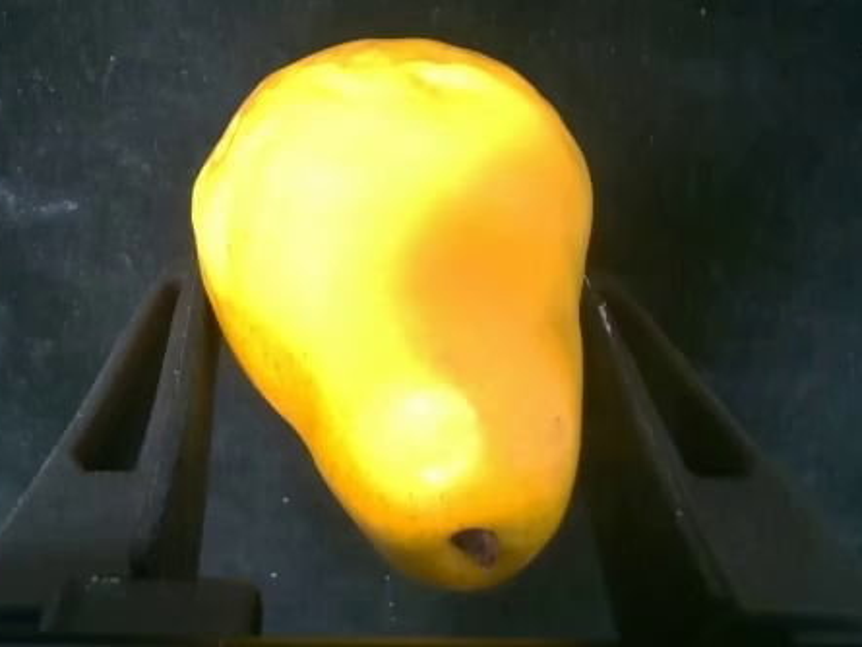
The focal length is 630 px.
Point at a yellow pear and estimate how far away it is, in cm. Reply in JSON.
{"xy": [398, 299], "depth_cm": 8.3}
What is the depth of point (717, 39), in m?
0.12
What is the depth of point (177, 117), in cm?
12.7
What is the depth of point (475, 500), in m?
0.08
